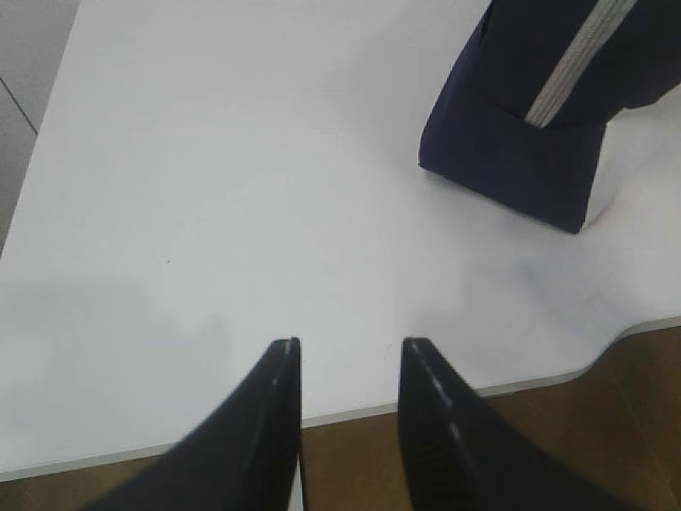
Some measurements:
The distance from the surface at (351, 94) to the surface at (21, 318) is 0.33 metres.
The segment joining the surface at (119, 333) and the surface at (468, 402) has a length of 0.33 metres.
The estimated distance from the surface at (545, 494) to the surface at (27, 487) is 0.38 metres.
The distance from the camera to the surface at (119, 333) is 0.36 metres.
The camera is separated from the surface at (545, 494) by 0.06 metres.
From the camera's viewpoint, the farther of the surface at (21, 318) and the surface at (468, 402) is the surface at (21, 318).
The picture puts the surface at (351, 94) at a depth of 0.49 metres.
